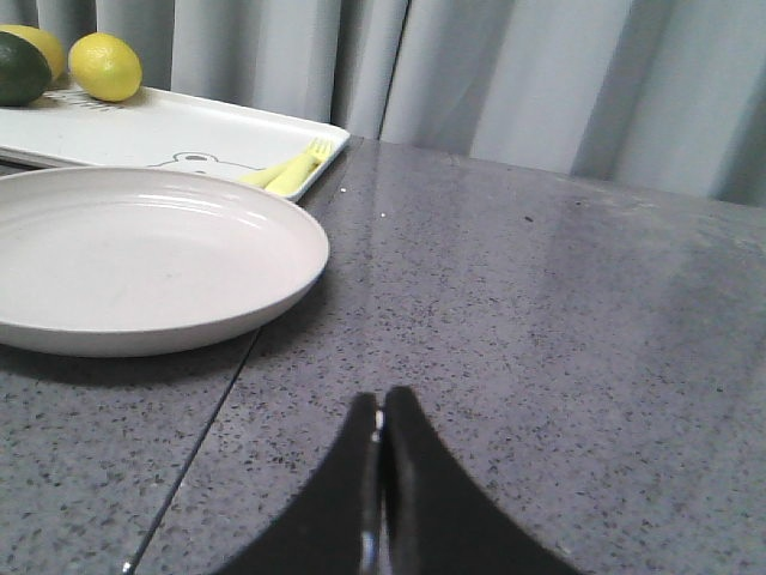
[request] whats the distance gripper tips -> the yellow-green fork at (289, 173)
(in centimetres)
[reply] 39.8
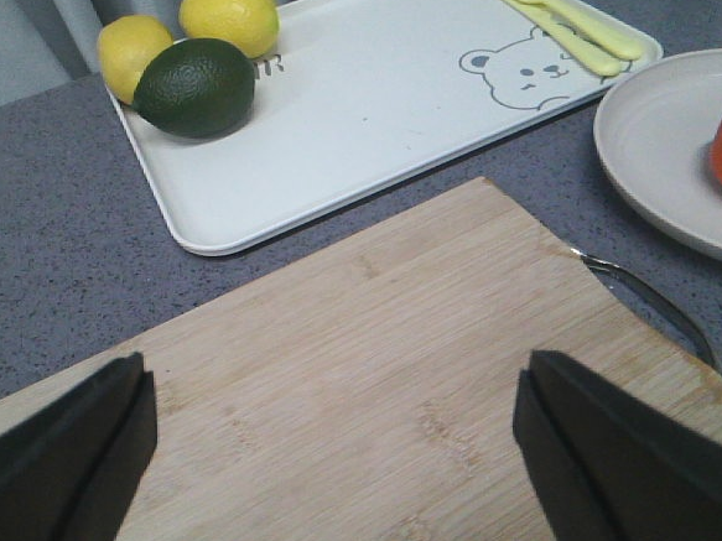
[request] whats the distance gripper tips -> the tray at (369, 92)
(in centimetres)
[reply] 38.2
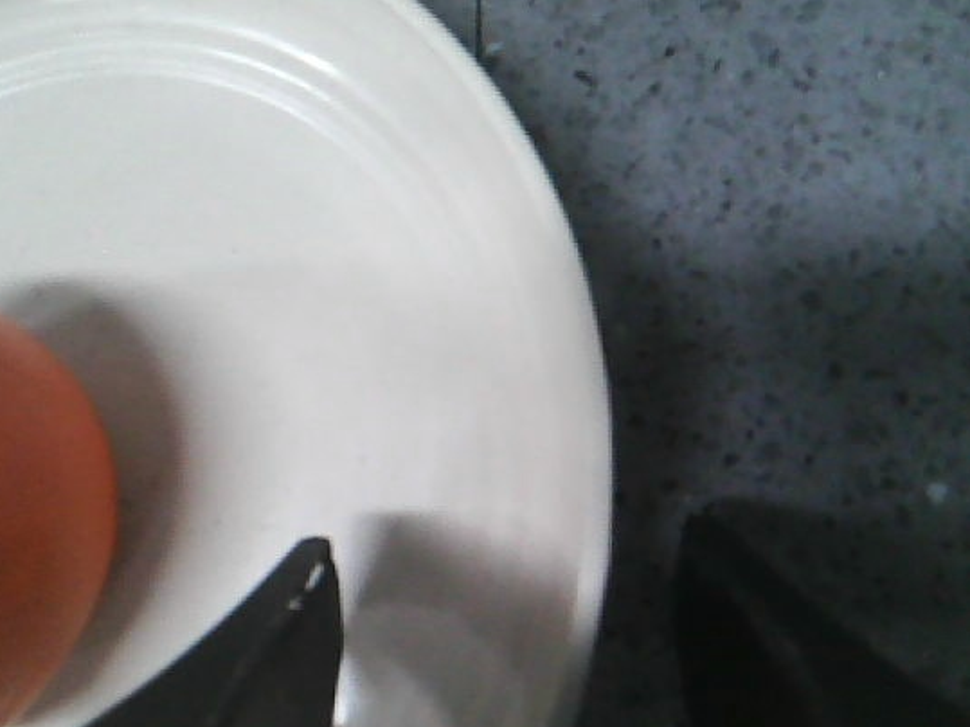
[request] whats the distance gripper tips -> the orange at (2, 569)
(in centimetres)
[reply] 6.3
